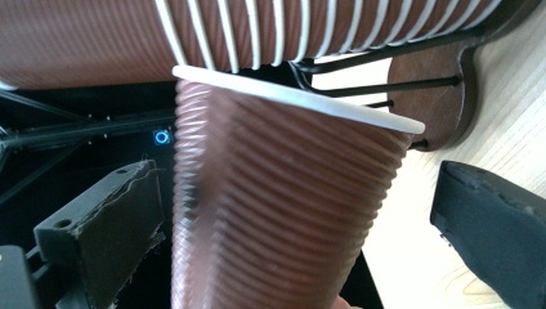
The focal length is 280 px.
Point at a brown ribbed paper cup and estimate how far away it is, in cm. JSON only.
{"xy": [287, 168], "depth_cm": 6.3}
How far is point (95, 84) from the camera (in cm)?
16.7
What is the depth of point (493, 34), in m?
0.174
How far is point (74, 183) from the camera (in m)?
1.751
